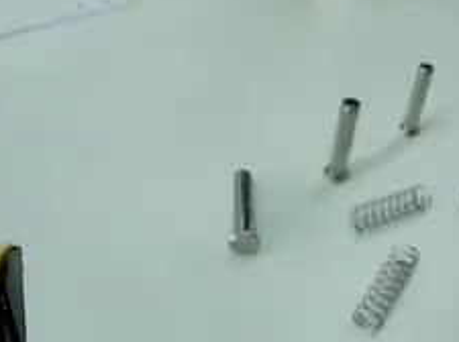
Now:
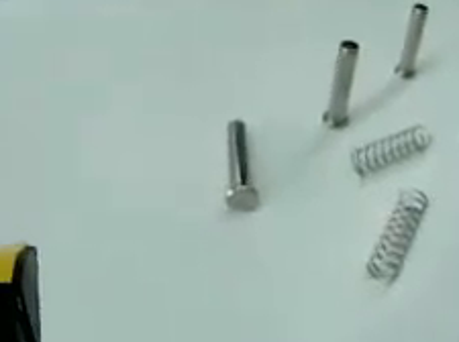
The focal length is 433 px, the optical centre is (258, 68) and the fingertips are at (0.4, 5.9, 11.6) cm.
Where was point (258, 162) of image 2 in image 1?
[261, 210]
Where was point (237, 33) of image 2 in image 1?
[249, 85]
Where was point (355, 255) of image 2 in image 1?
[345, 305]
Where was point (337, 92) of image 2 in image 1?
[339, 147]
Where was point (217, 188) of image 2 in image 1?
[220, 232]
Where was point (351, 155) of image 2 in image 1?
[351, 212]
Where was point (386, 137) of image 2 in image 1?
[386, 196]
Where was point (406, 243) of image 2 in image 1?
[394, 295]
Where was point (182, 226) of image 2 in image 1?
[184, 266]
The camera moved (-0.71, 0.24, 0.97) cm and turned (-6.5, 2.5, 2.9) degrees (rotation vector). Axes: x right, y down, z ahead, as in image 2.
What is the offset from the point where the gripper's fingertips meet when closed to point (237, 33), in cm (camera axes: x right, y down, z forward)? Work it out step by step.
In image 1: (249, 85)
Lens distortion: small
Without the rotation = (249, 85) rotated by (6.5, -2.5, -2.9) degrees = (230, 37)
Shift in x = 230 - 237 = -7 px, too small to triangulate
Estimated depth: about 35.9 cm
Right of the camera = (x - centre x) * depth / focal length = (237 - 258) * 35.9 / 433 = -1.7 cm
Down from the camera = (y - centre y) * depth / focal length = (33 - 68) * 35.9 / 433 = -2.9 cm
Offset = (right, down, depth) - fingertips = (-1.7, -2.9, 35.9) - (0.4, 5.9, 11.6) = (-2.1, -8.8, 24.3) cm
Between the fingers? no
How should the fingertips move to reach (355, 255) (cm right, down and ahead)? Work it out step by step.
In image 1: (345, 305)
Lens distortion: too large to triangulate
Estimated depth: about 19.2 cm
Right of the camera: about 4.7 cm
Down from the camera: about 9.1 cm
Offset = (right, down, depth) - fingertips = (4.7, 9.1, 19.2) - (0.4, 5.9, 11.6) = (4.3, 3.2, 7.6) cm
Between the fingers? no
